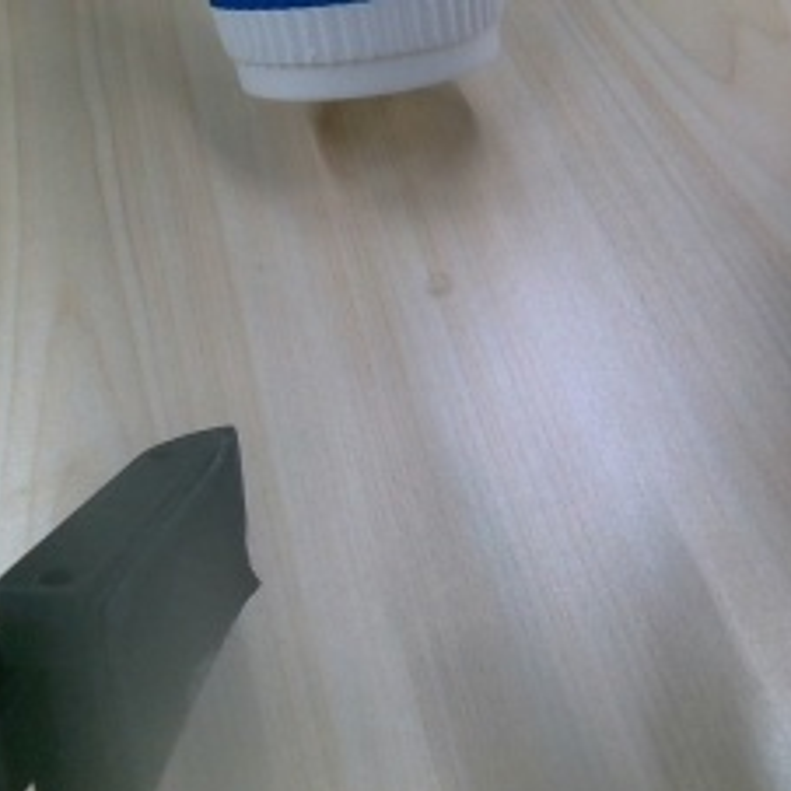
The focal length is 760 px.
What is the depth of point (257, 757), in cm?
12.2
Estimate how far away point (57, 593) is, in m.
0.06
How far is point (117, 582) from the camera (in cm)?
6.5
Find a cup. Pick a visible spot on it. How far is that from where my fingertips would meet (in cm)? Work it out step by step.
Where the fingertips would meet: at (531, 463), depth ~ 11.2 cm
Cup: at (320, 50), depth ~ 14.0 cm
Ahead = object depth - fingertip depth = 14.0 - 11.2 = 2.8 cm
Right of the fingertips ~ -3.7 cm
Down from the fingertips ~ -7.4 cm
Total distance = sqrt(ahead**2 + right**2 + down**2) = sqrt(2.8**2 + (-3.7)**2 + (-7.4)**2) = 8.7 cm
